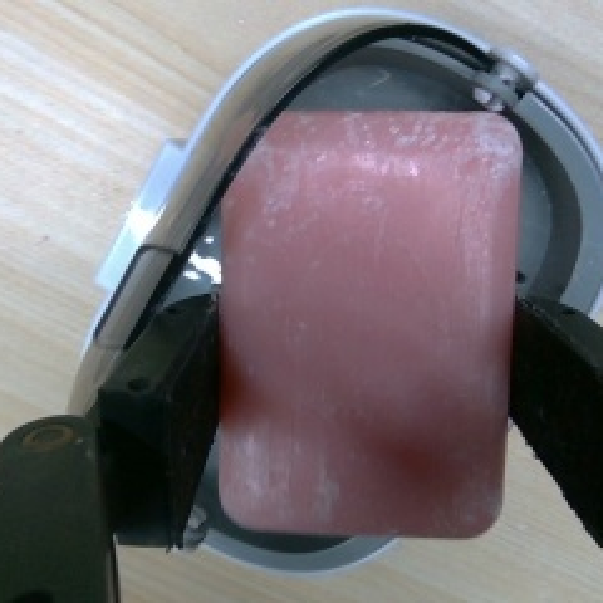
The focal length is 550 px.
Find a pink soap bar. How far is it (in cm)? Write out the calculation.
Pixel: (310, 448)
Edges: (364, 534), (373, 115)
Span in the image = sqrt((373 - 364)**2 + (534 - 115)**2) = 419 px
Real span ~ 7.1 cm
Depth = focal length * real span / span in the image = 550 * 7.1 / 419 = 9.3 cm
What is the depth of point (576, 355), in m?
0.079
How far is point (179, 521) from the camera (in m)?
0.077
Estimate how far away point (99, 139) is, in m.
0.149
